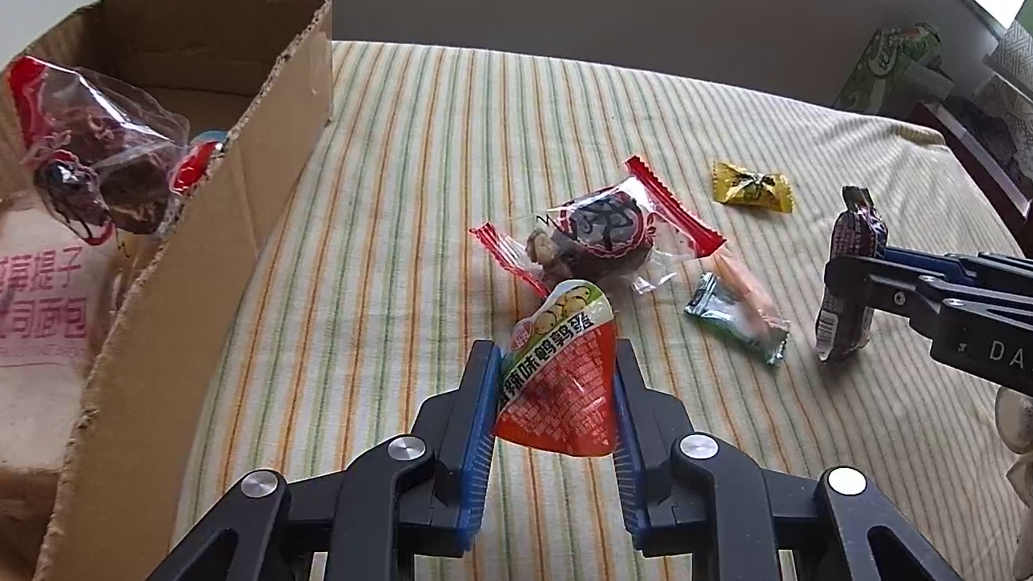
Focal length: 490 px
Prompt: Quick check: the red packet at 556,377 wider than 1 centimetre? (yes/no)
Response: yes

Prompt: Distance, the box at 186,216 to the walnut pack at 602,236? Give it in centimetres. Roughly is fine.
Response: 13 centimetres or so.

Prompt: quick check: the walnut pack at 602,236 or the red packet at 556,377 closer to cam?
Response: Looks like the red packet.

